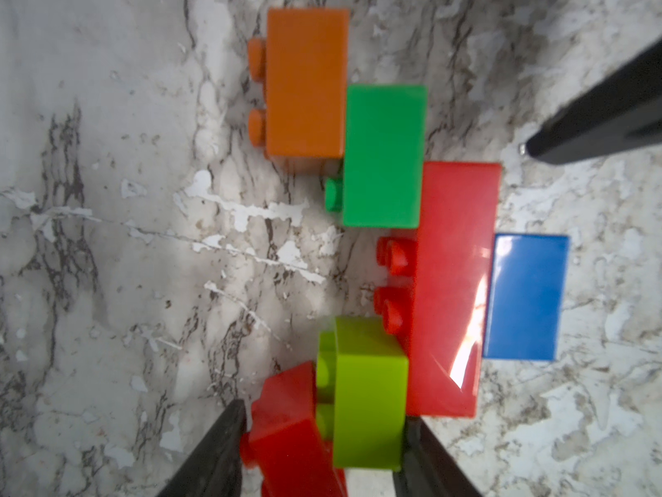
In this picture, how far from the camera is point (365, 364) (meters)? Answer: Estimated at 0.071 meters.
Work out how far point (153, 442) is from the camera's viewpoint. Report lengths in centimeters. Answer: Estimated at 10.8 centimeters.
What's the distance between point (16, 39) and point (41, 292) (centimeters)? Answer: Straight line: 8.3 centimeters.
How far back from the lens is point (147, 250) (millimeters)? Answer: 100 millimeters from the camera.
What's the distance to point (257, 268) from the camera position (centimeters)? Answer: It's roughly 10.1 centimeters from the lens.
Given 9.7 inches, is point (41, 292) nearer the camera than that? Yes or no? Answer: yes
